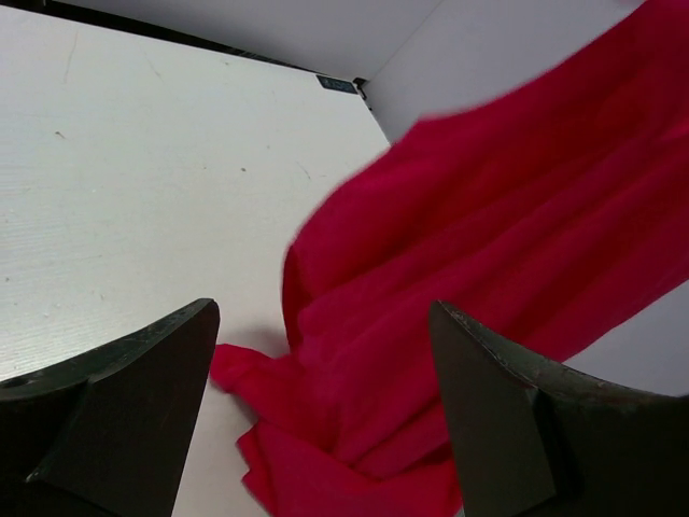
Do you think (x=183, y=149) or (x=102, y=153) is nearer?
(x=102, y=153)

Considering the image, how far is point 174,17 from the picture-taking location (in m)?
0.611

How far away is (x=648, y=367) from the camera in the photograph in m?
0.702

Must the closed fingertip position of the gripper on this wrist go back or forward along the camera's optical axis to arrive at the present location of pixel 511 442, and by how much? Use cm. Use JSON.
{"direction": "back", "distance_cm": 7.1}

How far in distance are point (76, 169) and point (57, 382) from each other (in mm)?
407

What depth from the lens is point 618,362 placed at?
28.66 inches

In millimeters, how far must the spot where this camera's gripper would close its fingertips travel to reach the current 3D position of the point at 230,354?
275

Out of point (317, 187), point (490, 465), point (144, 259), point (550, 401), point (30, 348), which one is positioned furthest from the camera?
point (317, 187)

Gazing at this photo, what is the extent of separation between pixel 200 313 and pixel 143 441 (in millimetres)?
45

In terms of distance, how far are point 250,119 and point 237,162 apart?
99 mm

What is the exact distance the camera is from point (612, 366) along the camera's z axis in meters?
0.736

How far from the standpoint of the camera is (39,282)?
343 millimetres

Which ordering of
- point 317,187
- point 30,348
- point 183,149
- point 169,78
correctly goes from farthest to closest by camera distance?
point 317,187 → point 169,78 → point 183,149 → point 30,348

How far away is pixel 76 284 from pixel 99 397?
0.334m

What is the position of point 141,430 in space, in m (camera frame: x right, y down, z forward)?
(-0.044, 0.038, 0.095)

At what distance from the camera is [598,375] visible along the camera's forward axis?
0.753m

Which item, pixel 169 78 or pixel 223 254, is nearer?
pixel 223 254

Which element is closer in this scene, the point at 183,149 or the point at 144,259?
the point at 144,259

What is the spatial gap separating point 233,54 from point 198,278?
450mm

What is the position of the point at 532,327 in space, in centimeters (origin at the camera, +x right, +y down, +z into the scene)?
(11.6, 3.9, 24.9)

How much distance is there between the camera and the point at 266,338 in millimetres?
452

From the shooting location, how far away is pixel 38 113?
1.352 ft

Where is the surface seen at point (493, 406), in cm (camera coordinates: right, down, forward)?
(3.3, 3.0, 8.7)

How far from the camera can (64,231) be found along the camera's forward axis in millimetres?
375

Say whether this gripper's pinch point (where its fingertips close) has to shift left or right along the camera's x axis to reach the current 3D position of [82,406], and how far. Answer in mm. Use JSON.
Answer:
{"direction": "left", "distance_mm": 39}

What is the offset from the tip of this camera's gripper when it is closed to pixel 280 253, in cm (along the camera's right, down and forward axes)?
(-6.4, -2.8, 37.5)

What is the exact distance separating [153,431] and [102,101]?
0.479m
